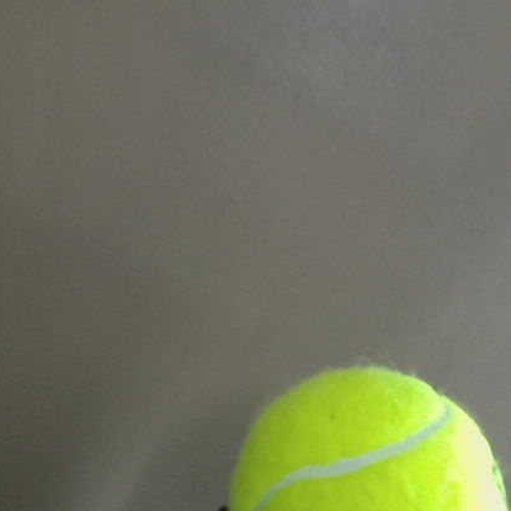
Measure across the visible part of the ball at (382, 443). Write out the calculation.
Actual span: about 6.1 cm
Endpoints: (244, 443), (488, 443)
Apparent span = 488 - 244 = 244 px
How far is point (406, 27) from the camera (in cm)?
23.5
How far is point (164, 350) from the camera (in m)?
0.212
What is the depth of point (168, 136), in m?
0.214
